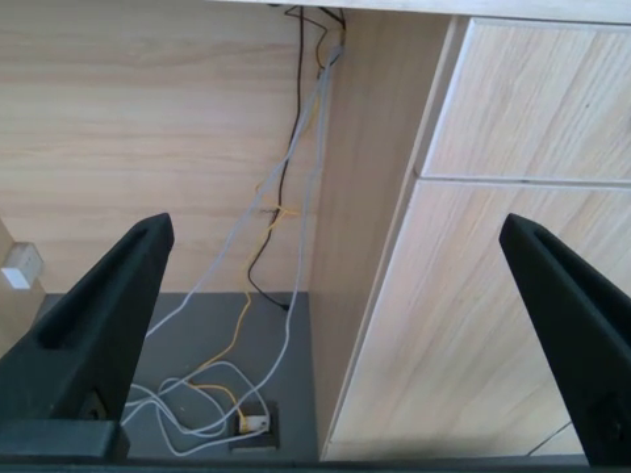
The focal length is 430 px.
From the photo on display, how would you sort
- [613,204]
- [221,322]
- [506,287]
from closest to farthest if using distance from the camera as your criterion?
[613,204], [506,287], [221,322]

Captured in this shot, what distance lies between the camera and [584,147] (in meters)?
0.345

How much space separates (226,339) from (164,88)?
60.3 cm

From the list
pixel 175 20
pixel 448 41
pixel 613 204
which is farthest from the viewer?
pixel 175 20

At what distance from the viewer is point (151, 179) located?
36.56 inches

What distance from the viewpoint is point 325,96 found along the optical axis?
0.785m

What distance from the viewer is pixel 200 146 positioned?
87.9cm

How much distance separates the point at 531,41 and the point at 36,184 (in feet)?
3.161

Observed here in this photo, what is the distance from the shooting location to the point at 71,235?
1026mm

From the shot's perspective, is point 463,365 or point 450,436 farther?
point 450,436

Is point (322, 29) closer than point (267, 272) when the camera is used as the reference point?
Yes

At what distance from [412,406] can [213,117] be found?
1.999ft

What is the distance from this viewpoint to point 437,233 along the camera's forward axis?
403 mm

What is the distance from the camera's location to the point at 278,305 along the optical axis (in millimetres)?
1163

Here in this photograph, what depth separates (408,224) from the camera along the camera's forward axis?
394 mm

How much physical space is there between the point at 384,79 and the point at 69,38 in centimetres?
57.2

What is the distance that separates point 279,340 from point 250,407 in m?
0.175

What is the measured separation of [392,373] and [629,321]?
53.1cm

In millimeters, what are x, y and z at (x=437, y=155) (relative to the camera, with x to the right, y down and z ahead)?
(91, -60, 342)

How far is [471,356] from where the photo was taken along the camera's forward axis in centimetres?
57.1

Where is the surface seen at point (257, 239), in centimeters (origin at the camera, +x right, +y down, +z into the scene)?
(-14.2, 1.1, 106.1)

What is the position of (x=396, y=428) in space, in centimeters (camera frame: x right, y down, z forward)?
(13.4, 32.4, 74.3)

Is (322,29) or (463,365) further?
(322,29)
